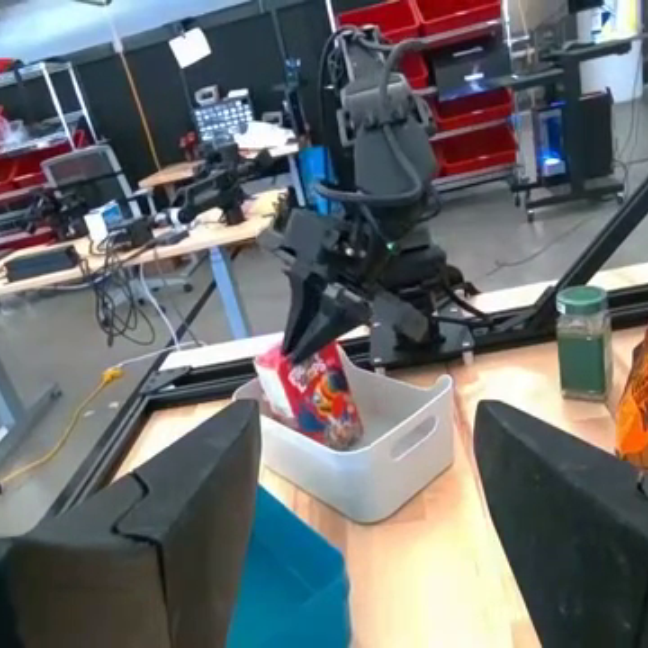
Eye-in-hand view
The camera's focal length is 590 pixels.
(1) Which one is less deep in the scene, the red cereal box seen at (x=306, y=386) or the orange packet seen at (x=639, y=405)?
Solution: I'd say the orange packet.
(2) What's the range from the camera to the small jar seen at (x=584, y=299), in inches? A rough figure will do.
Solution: 21 inches from the camera.
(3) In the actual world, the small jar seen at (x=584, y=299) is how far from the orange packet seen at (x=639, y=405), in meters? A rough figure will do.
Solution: About 0.13 meters.
